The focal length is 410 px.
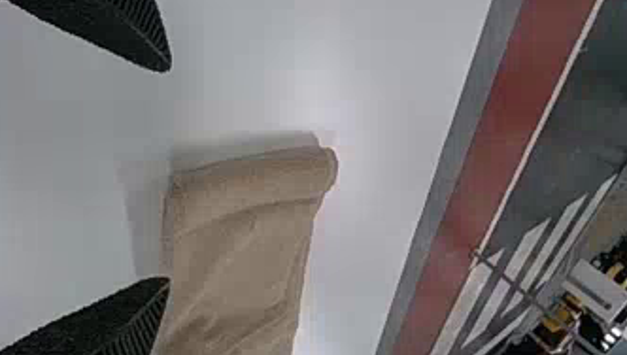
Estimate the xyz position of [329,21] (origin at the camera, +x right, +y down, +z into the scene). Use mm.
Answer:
(14, -137, 356)

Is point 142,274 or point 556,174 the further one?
point 556,174

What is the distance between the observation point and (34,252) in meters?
0.319

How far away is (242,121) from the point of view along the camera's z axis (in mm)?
362

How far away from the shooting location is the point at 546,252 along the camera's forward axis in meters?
4.895

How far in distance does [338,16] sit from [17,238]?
30.7 cm

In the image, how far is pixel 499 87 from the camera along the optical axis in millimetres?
2240

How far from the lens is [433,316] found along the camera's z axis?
3709 millimetres

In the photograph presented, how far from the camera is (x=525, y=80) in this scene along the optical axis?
236.6 cm

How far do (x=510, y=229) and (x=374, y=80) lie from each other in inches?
143.84

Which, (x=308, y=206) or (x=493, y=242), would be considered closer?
(x=308, y=206)

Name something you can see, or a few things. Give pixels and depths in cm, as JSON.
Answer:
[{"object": "towel", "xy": [244, 252], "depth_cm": 42.6}]

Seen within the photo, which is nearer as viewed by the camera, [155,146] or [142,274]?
[155,146]

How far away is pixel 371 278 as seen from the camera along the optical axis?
0.685 m

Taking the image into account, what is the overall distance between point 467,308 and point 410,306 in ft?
4.189

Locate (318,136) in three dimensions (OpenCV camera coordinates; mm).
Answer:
(5, -43, 428)

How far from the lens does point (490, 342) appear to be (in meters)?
5.922

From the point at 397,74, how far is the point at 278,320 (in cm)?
35.2
